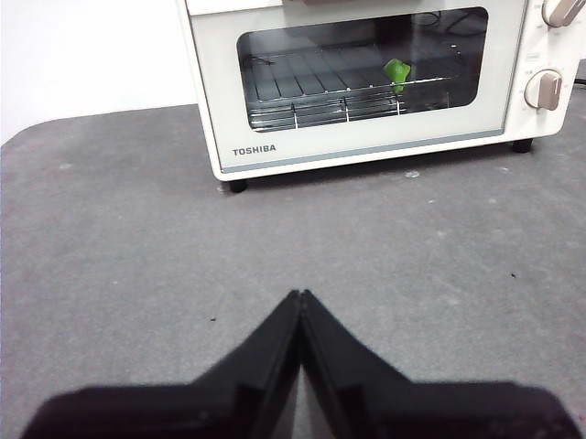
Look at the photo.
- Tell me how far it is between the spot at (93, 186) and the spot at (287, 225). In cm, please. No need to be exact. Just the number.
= 26
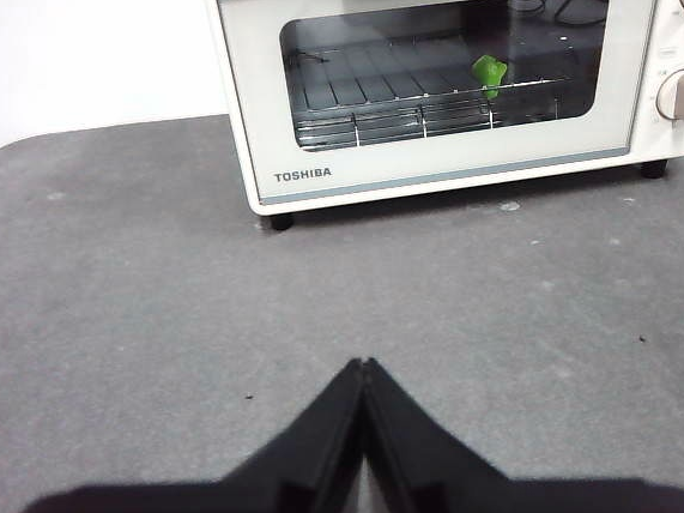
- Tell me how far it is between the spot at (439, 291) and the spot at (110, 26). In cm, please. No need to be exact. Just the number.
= 56
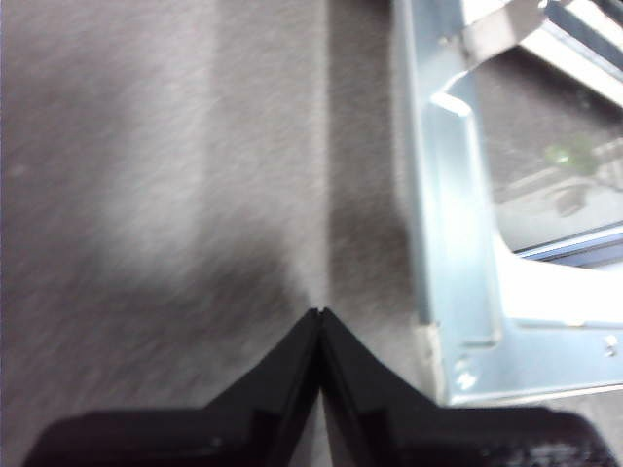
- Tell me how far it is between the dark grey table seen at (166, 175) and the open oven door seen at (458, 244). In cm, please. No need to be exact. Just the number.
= 9
